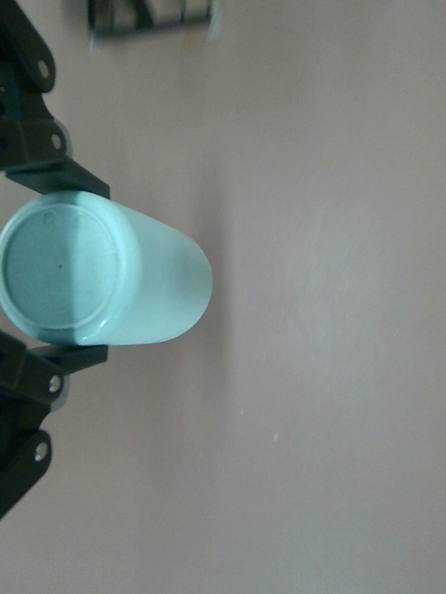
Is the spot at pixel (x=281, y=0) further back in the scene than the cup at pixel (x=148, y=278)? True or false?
true
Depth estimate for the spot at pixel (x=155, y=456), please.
38.1 centimeters
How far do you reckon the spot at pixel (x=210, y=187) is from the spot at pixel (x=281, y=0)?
19.9 centimeters
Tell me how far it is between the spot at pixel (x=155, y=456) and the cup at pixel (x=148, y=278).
30.5 centimeters
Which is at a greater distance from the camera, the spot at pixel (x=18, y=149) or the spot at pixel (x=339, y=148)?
the spot at pixel (x=339, y=148)
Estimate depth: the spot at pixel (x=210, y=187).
37.1 centimeters
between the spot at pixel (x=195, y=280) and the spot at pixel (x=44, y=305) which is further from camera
the spot at pixel (x=195, y=280)
